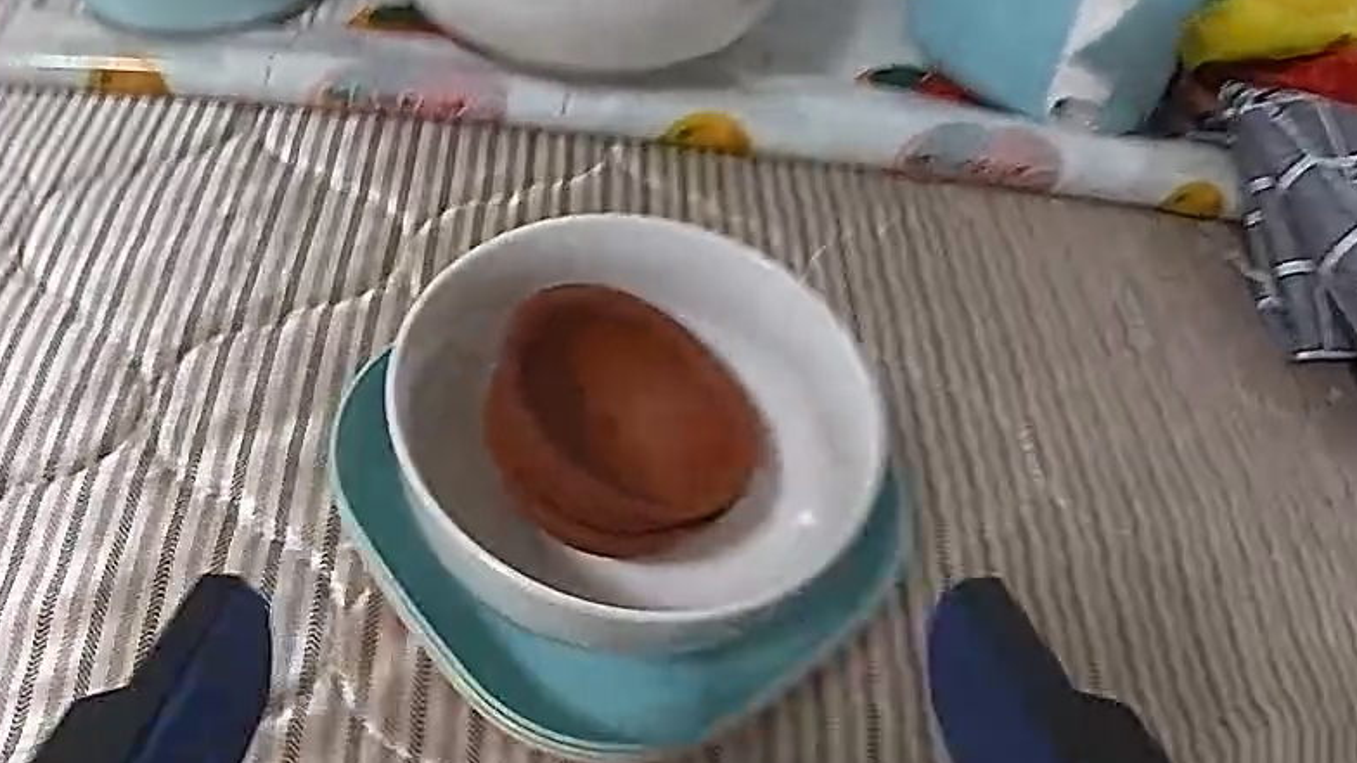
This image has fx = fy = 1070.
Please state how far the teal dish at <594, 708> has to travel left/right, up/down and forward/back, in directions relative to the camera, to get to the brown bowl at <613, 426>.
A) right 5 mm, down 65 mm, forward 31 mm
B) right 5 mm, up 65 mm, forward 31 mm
B
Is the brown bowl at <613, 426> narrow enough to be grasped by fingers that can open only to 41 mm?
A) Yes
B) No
B
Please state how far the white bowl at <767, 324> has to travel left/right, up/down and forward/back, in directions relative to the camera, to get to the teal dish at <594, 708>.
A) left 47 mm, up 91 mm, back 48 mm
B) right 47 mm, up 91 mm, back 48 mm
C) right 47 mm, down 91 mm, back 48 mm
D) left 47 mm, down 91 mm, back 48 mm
D
